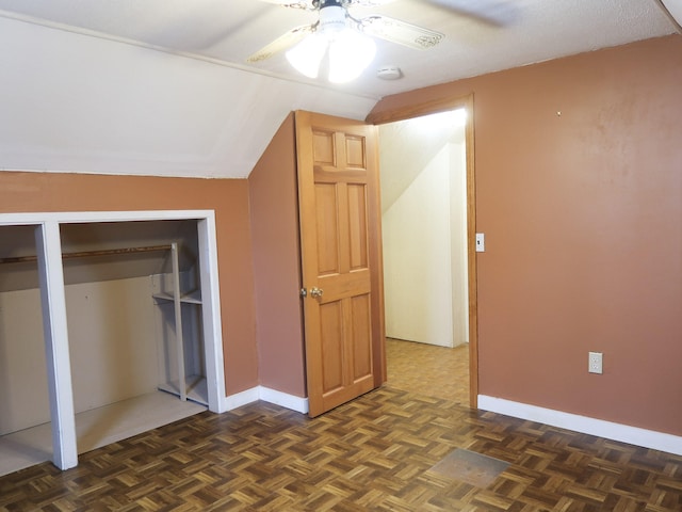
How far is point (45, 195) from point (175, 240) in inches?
46.4

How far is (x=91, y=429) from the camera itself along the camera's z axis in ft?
10.6

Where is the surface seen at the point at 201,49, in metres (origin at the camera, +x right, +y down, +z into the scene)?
(-0.66, -0.97, 2.42)

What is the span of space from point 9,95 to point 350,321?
228cm

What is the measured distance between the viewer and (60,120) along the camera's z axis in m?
2.46

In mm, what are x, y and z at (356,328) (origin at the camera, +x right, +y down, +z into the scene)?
(108, 501, 3570)

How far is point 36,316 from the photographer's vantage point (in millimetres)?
3271

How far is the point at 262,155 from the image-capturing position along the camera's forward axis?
3.45 metres

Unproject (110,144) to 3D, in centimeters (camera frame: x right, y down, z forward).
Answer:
(-123, -59, 274)

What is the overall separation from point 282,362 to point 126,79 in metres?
2.00

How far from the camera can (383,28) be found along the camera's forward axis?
1715 mm

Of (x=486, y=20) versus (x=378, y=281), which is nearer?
(x=486, y=20)

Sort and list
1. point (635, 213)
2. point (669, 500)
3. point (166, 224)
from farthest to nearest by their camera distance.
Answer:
1. point (166, 224)
2. point (635, 213)
3. point (669, 500)

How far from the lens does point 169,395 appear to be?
12.5 feet

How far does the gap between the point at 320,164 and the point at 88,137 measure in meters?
1.34

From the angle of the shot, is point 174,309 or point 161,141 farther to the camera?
point 174,309

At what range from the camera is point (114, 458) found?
286 centimetres

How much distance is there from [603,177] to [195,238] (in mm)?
2757

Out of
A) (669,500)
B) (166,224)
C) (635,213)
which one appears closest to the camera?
(669,500)

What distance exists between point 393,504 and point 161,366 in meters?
2.35

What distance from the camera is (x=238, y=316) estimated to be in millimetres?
3555

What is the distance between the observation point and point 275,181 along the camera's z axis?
339 cm

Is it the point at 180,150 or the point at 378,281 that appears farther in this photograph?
the point at 378,281
